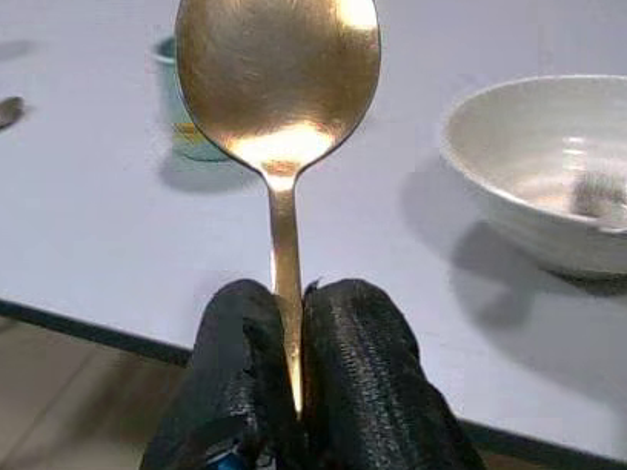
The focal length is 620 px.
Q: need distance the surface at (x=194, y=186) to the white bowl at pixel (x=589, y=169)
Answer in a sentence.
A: They're about 25 cm apart.
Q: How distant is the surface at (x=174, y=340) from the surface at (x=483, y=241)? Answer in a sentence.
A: It's about 19 cm.
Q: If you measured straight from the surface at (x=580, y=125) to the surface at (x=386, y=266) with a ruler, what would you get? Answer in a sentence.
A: I'd say 14 cm.
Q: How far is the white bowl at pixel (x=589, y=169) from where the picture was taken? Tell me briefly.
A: 38 cm, roughly.
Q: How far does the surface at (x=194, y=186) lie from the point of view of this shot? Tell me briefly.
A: Maybe 44 cm.
